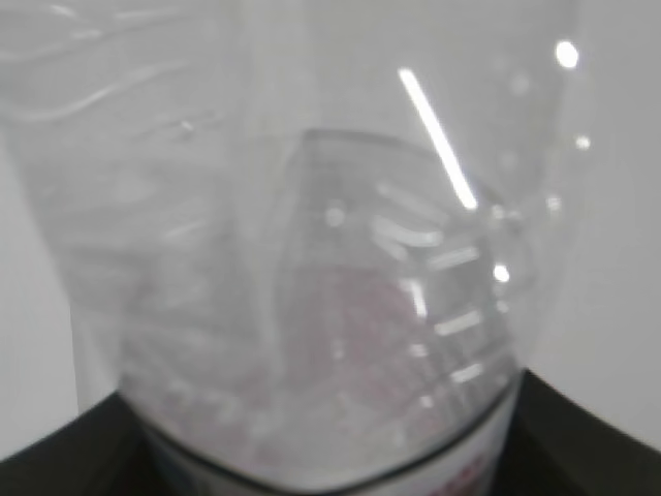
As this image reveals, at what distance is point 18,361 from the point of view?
1.127 feet

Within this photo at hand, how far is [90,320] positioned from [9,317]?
0.232 feet

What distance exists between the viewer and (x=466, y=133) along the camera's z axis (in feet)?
1.144

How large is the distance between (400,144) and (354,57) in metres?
0.072

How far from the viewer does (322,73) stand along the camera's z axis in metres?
0.360

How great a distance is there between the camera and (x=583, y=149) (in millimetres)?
362

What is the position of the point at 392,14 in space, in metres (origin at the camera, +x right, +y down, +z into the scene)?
(0.044, -0.157, 0.373)

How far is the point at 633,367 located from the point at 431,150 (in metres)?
0.197

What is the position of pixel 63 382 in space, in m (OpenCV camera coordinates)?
(-0.208, 0.119, 0.396)

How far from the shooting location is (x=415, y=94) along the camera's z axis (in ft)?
1.168

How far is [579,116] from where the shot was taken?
1.191 ft

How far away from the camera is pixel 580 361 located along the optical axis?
34.7 cm

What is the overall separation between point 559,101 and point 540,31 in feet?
0.176

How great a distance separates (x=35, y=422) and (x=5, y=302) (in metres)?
0.090

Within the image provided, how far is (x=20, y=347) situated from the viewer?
347mm

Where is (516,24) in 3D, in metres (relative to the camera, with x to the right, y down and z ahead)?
(0.136, -0.151, 0.376)

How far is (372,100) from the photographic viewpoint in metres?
0.357

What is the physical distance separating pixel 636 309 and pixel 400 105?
0.210m
